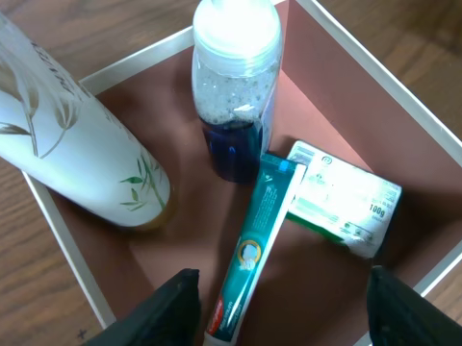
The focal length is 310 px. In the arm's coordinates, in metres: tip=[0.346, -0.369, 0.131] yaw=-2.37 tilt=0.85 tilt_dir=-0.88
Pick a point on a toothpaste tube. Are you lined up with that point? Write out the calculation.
Toothpaste tube: at (281, 172)
Spot straight below the gripper: (257, 294)
Offset right in the picture ≈ 0.013 m
Offset up in the picture ≈ 0.078 m
Picture right, in the arm's axes = (cos(yaw), sin(yaw)) = (cos(-2.37), sin(-2.37)) = (-0.717, -0.697)
Picture up, in the arm's axes = (-sin(yaw), cos(yaw)) = (0.697, -0.717)
Move = offset right · picture right + offset up · picture up = 0.013 · (-0.717, -0.697) + 0.078 · (0.697, -0.717) = (0.045, -0.065) m
New position = tip + move = (0.346, -0.369) + (0.045, -0.065) = (0.391, -0.434) m
Length of the move = √(0.045² + (-0.065)²) = 0.079 m
Lined up (within 0.02 m)? 0.079 ≥ 0.02, so no
